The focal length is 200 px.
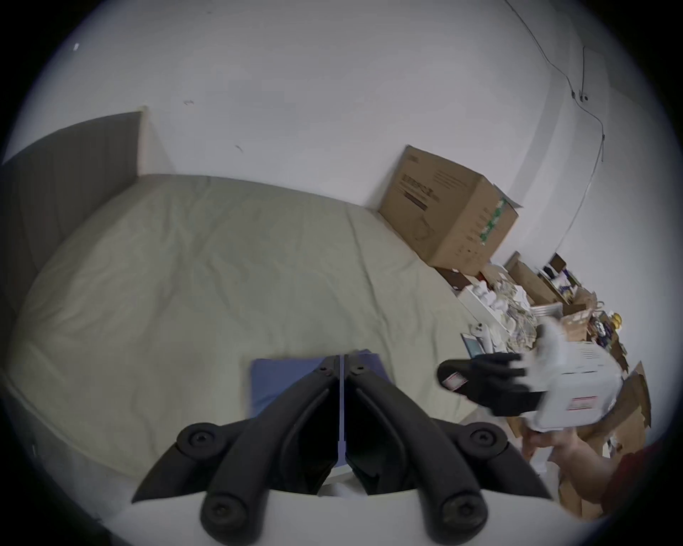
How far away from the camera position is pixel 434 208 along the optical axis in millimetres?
895

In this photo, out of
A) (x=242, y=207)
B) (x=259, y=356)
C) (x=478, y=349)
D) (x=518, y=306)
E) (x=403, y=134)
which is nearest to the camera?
(x=259, y=356)

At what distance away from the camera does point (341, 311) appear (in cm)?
46.4

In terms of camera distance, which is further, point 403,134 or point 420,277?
point 403,134

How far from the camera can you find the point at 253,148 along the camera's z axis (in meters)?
0.844

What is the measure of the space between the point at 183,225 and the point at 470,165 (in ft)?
5.996

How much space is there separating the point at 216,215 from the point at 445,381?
0.729 meters

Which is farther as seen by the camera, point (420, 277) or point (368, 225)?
point (368, 225)

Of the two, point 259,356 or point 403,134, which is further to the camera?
point 403,134

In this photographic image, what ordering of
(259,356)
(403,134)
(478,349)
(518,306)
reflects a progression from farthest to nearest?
(403,134) > (518,306) > (478,349) > (259,356)

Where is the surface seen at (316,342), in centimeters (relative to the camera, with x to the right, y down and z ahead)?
(-4.8, 13.2, 37.2)

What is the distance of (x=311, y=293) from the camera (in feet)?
1.544

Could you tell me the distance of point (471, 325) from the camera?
640 millimetres

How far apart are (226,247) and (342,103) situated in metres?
0.941

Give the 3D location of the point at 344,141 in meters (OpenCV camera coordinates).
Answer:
(0.015, -0.733, 0.965)

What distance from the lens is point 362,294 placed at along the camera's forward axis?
53.9 cm

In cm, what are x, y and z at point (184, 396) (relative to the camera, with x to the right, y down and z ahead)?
(-22.7, 17.6, 19.7)

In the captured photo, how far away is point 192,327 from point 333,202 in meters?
0.992

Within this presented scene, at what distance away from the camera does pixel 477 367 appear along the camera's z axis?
172mm

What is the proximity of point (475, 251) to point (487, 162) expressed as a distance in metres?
1.004

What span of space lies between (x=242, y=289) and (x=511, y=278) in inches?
71.78

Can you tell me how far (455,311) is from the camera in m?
0.669

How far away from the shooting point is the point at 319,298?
18.42 inches
